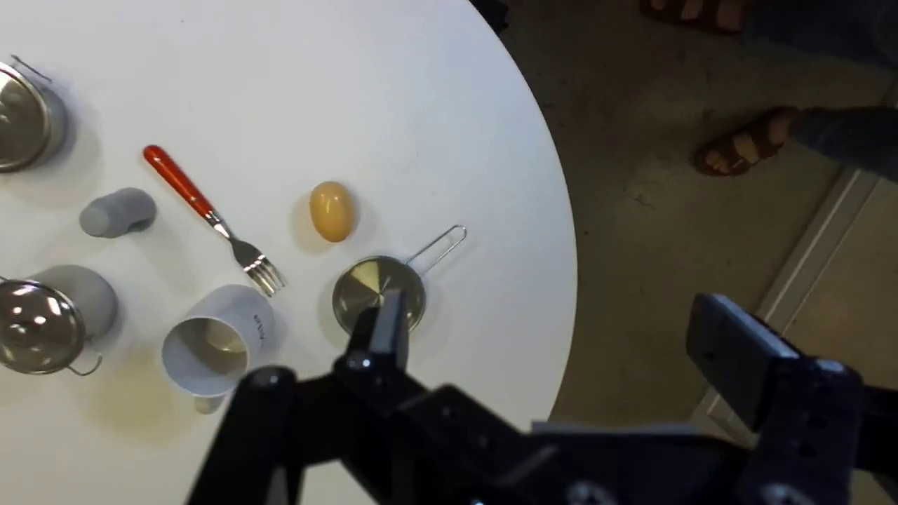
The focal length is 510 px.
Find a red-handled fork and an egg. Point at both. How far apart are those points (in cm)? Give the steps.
Red-handled fork: pixel (250, 258), depth: about 55.4 cm
Egg: pixel (332, 207), depth: about 50.4 cm
Difference in the image plane: about 11.1 cm
Depth difference = 55.4 - 50.4 = 5.0 cm
Total distance = sqrt(difference in the image plane^2 + depth difference^2) = sqrt(11.1^2 + 5.0^2) = 12.2 cm
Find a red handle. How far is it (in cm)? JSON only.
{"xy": [157, 156], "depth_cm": 51.5}
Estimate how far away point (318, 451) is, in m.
0.114
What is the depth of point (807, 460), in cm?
8.2
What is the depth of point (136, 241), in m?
0.545
